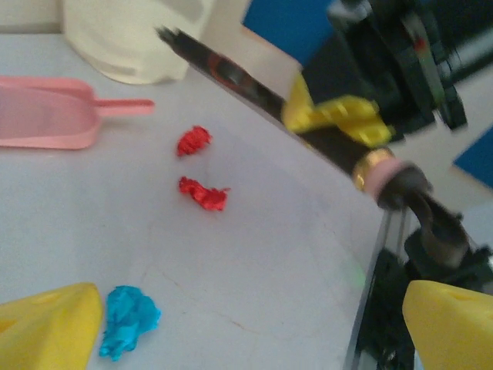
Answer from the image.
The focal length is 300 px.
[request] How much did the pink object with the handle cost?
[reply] The photo can't tell us what it cost.
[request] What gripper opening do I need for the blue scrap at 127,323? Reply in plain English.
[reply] About 4.3 centimeters across.
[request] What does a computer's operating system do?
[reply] It manages the computer's hardware and lets other programs run on it.
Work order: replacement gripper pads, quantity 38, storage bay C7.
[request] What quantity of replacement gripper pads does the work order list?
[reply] 38 pads
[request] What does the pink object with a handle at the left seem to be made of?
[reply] It seems to be made of plastic.
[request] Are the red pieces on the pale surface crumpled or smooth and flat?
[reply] They are crumpled.
